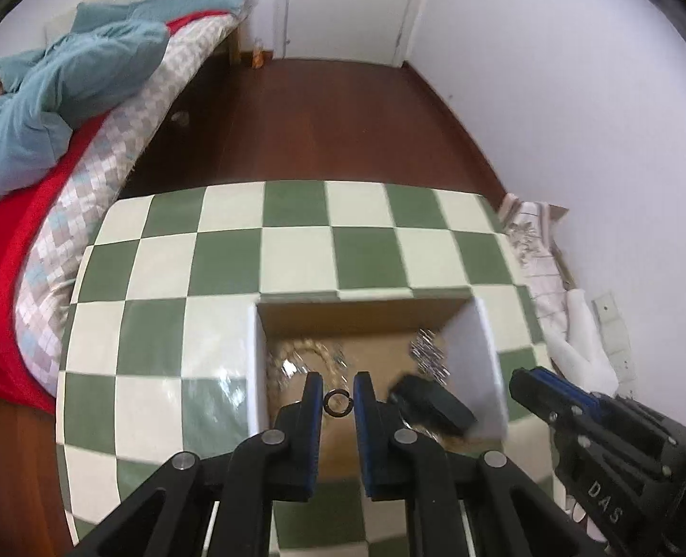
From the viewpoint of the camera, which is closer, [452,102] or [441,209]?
[441,209]

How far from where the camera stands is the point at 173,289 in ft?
0.873

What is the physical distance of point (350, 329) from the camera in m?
0.257

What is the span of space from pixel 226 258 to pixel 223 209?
0.072m

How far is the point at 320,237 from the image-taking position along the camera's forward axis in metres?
0.323

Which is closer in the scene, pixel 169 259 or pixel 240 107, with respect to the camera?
pixel 169 259

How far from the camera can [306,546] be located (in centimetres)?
16.9

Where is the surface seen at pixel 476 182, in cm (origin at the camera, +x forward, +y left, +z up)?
(120.4, -61.1, 45.2)

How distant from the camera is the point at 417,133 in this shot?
1315 millimetres

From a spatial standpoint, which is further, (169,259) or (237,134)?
(237,134)

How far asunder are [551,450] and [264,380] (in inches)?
13.12

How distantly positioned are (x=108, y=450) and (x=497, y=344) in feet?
1.393

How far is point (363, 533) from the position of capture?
181 mm

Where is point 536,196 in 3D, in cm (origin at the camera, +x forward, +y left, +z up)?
(89.5, -72.1, 32.3)

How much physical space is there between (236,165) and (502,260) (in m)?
0.995

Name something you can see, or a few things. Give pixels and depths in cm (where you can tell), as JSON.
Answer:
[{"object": "black watch", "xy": [434, 401], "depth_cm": 20.2}, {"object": "small black ring", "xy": [336, 403]}, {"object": "open white cardboard box", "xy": [486, 361], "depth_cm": 21.0}, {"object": "green-and-cream checkered table", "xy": [167, 285], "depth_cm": 26.8}]

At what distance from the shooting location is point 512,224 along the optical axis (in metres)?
0.655

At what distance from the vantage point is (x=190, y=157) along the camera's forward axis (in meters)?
1.009
